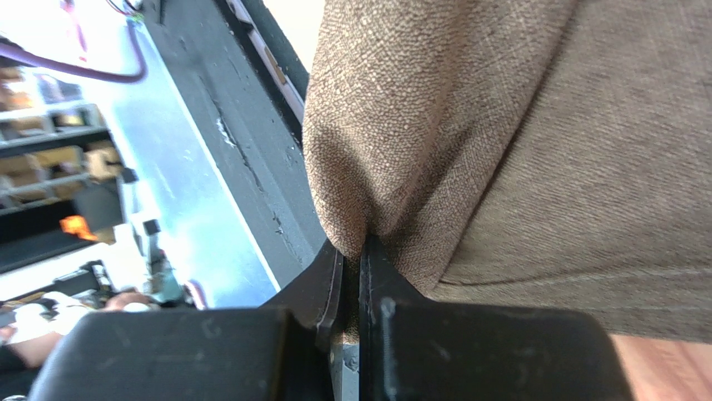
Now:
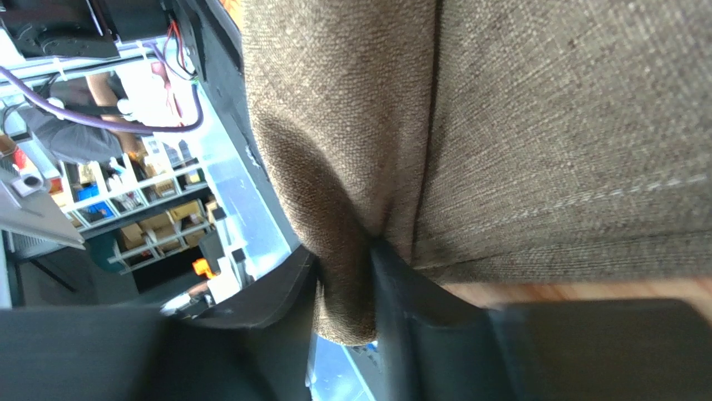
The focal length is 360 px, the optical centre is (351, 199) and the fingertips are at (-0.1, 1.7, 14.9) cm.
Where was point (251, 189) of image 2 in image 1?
[204, 164]
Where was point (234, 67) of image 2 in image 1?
[223, 21]
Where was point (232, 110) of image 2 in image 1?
[200, 70]
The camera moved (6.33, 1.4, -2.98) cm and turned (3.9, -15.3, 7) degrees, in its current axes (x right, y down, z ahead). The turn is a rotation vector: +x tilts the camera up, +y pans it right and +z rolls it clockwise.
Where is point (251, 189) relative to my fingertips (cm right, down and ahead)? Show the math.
Same point in image 1: (204, 164)
Lens distortion: small
Without the rotation = (204, 164) rotated by (-3.9, 15.3, -7) degrees = (306, 201)
Disparity in x = 306 - 251 = 55 px
Pixels from centre = 306 - 351 = -45 px
Depth = (focal length * move right - pixels from centre * move ahead) / disparity = (360 * 6.33 - (-45) * (-2.98)) / 55 = (2278.8 - 134.1) / 55 = 2144.7 / 55 = 39.0 cm
Right of the camera = (x - centre x) * depth / focal length = (251 - 351) * 39.0 / 360 = -10.8 cm
Down from the camera = (y - centre y) * depth / focal length = (189 - 199) * 39.0 / 360 = -1.1 cm
Offset = (right, down, depth) - fingertips = (-10.8, -1.1, 39.0) - (-0.1, 1.7, 14.9) = (-10.7, -2.8, 24.1) cm
Would the fingertips close on that exact spot? no
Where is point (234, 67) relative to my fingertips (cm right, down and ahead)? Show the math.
Same point in image 1: (223, 21)
Lens distortion: small
Without the rotation = (223, 21) rotated by (-3.9, 15.3, -7) degrees = (309, 70)
Disparity in x = 309 - 234 = 75 px
Pixels from centre = 309 - 351 = -42 px
Depth = (focal length * move right - pixels from centre * move ahead) / disparity = (360 * 6.33 - (-42) * (-2.98)) / 75 = (2278.8 - 125.16) / 75 = 2153.64 / 75 = 28.7 cm
Right of the camera = (x - centre x) * depth / focal length = (234 - 351) * 28.7 / 360 = -9.3 cm
Down from the camera = (y - centre y) * depth / focal length = (67 - 199) * 28.7 / 360 = -10.5 cm
Offset = (right, down, depth) - fingertips = (-9.3, -10.5, 28.7) - (-0.1, 1.7, 14.9) = (-9.2, -12.2, 13.8) cm
Would the fingertips close on that exact spot? no
